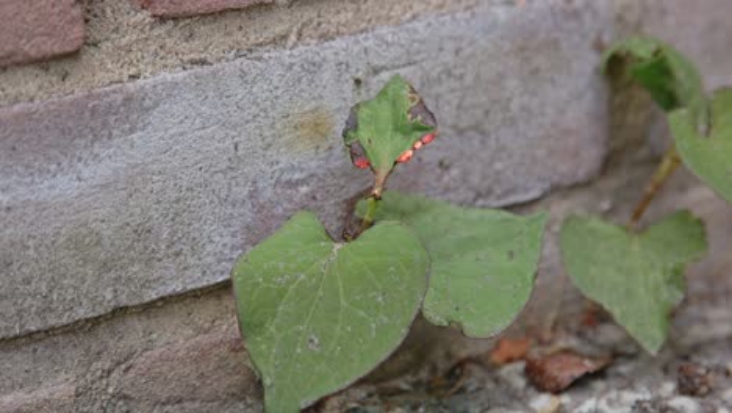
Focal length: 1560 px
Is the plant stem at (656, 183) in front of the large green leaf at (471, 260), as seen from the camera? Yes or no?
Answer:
No.
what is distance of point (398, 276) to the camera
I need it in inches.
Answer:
I'd estimate 16.6 inches.
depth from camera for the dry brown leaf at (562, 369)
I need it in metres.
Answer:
The depth is 0.494 metres.
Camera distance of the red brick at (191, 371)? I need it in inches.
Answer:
Around 18.1 inches.
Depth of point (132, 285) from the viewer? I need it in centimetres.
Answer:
Point (132, 285) sits about 44.2 centimetres away.
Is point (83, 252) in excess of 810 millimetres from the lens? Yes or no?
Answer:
No.
